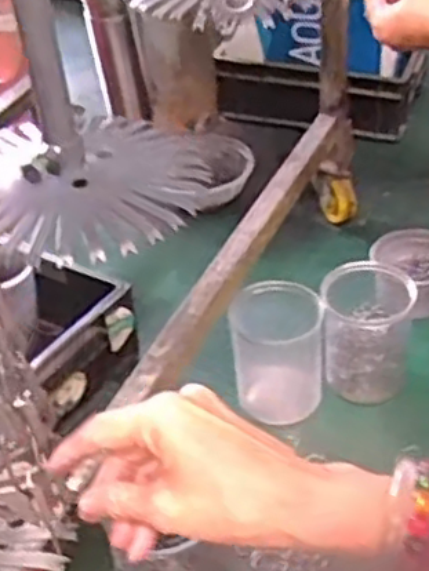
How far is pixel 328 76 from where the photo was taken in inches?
45.28

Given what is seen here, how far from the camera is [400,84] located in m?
1.413

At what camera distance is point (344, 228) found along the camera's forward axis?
126.7 cm

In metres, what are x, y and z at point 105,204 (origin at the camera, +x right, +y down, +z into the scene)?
(-0.081, -0.059, 0.645)

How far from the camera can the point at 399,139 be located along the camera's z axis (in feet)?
4.842

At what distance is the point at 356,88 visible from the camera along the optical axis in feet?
4.673

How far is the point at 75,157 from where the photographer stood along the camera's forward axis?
0.641 metres

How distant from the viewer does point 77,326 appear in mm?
958

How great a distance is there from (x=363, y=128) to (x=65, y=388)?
0.770m

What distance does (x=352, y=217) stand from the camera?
1270 millimetres

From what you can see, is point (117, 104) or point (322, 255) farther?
point (117, 104)

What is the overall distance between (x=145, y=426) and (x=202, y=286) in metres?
0.535

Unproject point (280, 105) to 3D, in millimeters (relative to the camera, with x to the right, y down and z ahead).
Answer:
(119, -317, 1515)

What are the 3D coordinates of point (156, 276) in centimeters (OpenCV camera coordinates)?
(-7.9, -1.1, 118.7)

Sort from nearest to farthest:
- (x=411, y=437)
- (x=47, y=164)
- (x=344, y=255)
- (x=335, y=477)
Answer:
(x=335, y=477)
(x=47, y=164)
(x=411, y=437)
(x=344, y=255)

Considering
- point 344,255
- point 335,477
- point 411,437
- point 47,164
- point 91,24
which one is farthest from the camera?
point 91,24

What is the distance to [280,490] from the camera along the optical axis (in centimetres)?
36.0

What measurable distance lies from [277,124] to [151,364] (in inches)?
32.70

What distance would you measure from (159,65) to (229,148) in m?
0.211

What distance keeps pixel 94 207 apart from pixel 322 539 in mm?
361

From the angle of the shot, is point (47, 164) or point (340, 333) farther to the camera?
point (340, 333)

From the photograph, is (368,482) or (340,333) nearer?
(368,482)

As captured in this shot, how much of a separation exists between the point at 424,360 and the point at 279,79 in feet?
2.106
